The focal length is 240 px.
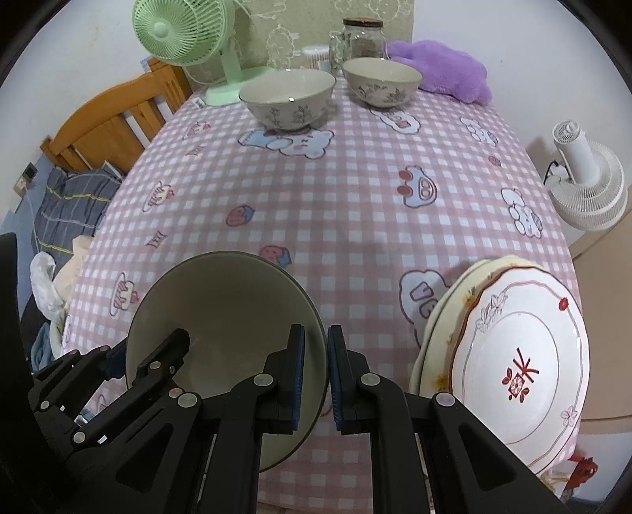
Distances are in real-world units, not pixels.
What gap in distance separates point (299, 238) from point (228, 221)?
8.2 centimetres

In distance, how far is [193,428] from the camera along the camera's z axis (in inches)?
2.15

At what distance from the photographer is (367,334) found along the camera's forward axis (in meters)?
0.19

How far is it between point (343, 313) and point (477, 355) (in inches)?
4.46

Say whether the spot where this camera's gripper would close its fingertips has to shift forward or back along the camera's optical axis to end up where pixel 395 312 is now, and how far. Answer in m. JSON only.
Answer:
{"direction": "forward", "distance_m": 0.063}

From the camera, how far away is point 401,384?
0.17 m

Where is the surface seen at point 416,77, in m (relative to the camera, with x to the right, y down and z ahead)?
(0.156, -0.294, 0.258)

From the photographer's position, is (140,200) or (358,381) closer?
(358,381)

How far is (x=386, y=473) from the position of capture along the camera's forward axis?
0.133ft

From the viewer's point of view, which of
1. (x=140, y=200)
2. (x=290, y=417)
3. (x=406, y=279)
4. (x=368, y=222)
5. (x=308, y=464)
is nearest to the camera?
(x=290, y=417)

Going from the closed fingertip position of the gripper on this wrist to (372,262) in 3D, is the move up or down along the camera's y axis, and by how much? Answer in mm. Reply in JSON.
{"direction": "up", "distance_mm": 44}

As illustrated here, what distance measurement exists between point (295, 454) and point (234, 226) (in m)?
0.22

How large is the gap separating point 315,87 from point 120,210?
1.116ft

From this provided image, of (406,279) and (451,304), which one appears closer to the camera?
(451,304)

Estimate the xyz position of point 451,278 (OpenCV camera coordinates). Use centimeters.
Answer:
(12.6, 0.6, 19.9)

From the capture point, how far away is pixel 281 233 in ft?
0.76

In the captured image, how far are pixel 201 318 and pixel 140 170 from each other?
0.34 meters

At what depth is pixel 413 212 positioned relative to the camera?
9.06 inches

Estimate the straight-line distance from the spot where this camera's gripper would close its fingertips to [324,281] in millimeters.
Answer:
84

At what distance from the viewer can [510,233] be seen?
0.21 metres

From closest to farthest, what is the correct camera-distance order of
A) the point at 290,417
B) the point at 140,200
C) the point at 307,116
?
the point at 290,417 → the point at 307,116 → the point at 140,200

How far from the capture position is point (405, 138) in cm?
28.1

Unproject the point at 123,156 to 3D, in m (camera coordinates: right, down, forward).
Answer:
(-0.737, -0.443, 0.648)

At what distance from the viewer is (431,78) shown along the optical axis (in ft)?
1.03

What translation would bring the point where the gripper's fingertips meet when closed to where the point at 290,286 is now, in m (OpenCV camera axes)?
(-0.013, -0.028, -0.004)

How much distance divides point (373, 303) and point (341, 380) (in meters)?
0.13

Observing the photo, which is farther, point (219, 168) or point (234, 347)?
point (219, 168)
